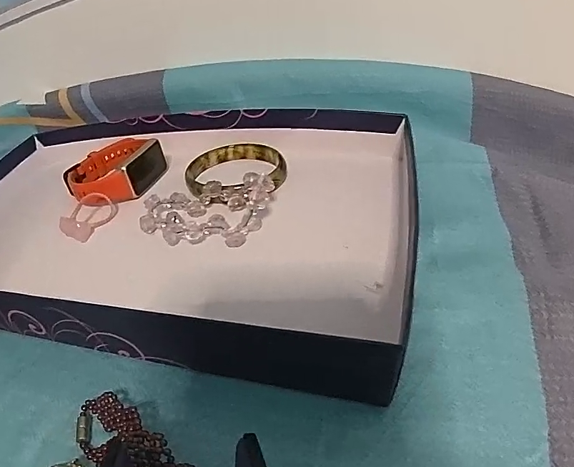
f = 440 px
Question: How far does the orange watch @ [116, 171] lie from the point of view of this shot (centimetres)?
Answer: I'd say 24.8 cm.

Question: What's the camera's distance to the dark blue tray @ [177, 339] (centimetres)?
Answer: It's roughly 14.4 cm from the lens.

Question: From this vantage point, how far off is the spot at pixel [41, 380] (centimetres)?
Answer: I'd say 15.5 cm.

